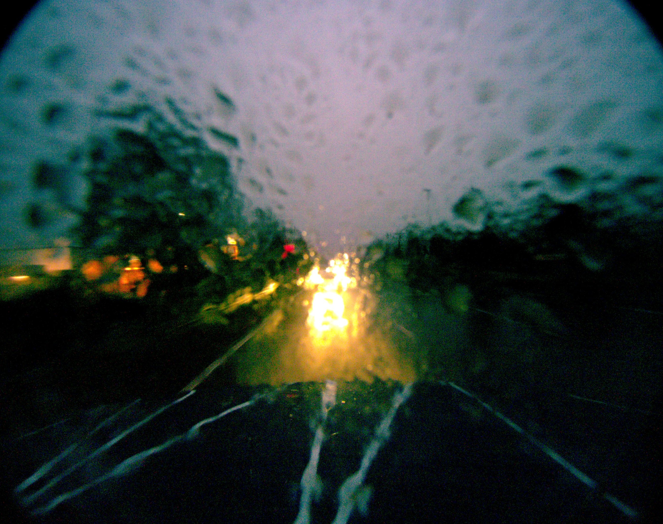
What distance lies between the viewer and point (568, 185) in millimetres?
30517

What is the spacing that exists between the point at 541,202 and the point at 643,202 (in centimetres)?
2251

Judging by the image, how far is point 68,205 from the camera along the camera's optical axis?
6.51 meters

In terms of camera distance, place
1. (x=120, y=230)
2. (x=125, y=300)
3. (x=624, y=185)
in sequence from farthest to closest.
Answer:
(x=624, y=185) > (x=125, y=300) > (x=120, y=230)

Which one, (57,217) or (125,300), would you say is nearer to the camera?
(57,217)

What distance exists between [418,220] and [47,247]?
58.6 meters

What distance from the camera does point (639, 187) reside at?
3374 cm

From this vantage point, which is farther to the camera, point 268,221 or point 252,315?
point 268,221

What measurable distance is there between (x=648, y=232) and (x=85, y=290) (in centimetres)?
6730

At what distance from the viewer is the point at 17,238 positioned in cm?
3760

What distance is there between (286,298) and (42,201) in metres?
8.73

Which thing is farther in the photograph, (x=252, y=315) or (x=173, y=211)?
(x=252, y=315)

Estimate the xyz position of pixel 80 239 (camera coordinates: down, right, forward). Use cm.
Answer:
(-74, -743, 686)

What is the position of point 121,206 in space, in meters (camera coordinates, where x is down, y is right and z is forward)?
(-1.95, -7.14, 7.85)

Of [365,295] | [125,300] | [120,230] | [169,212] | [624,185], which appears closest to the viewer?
[169,212]

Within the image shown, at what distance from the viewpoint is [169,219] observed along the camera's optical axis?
486 centimetres

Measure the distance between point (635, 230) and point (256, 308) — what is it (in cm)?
5623

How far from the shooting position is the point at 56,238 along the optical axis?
7455 mm

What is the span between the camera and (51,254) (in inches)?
1492

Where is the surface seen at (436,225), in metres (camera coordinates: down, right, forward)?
(-11.64, 31.09, 69.84)

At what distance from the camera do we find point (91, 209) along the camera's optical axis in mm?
7034

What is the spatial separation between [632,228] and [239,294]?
187 feet

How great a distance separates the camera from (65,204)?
21.3 feet
